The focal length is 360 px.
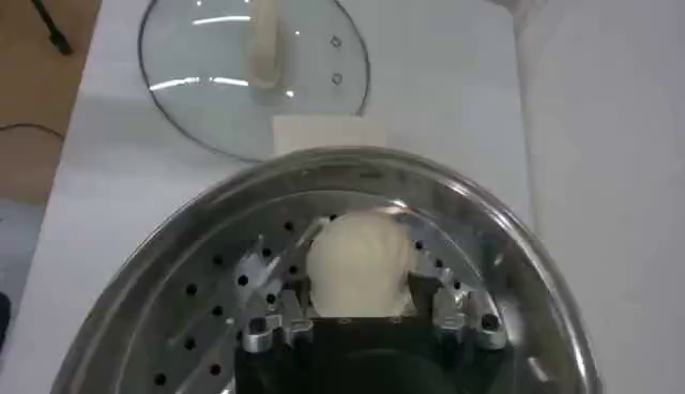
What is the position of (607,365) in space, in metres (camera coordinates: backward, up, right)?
(-0.389, -0.179, 0.289)

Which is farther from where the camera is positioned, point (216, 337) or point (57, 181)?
point (57, 181)

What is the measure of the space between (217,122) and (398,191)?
26.2 cm

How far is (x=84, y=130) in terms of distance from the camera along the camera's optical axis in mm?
382

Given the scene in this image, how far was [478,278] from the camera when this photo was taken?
0.27 m

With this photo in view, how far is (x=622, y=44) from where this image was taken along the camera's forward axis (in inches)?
16.47

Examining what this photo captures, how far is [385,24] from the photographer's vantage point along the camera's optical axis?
50.9cm

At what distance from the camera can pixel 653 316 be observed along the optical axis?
13.86 inches

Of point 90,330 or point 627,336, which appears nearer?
point 90,330

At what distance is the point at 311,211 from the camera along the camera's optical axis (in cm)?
26.1

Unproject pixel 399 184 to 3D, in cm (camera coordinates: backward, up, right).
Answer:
(-24.7, 1.3, 3.7)

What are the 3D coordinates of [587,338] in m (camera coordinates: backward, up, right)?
(-0.209, -0.080, 0.143)

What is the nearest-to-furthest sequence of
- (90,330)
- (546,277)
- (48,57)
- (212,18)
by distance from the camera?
(90,330) < (546,277) < (212,18) < (48,57)

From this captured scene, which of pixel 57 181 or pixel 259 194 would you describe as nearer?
pixel 259 194

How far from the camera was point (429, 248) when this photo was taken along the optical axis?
10.79 inches

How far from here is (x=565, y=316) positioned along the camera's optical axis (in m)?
0.21

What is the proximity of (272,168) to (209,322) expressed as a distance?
10.7 centimetres

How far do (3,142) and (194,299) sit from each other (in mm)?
1072

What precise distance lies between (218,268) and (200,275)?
0.039 ft

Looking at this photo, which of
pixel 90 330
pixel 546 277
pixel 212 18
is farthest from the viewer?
pixel 212 18

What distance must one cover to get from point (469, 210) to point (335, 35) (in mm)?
354

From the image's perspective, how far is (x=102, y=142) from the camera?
384 mm

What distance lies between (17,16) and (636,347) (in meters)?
1.55
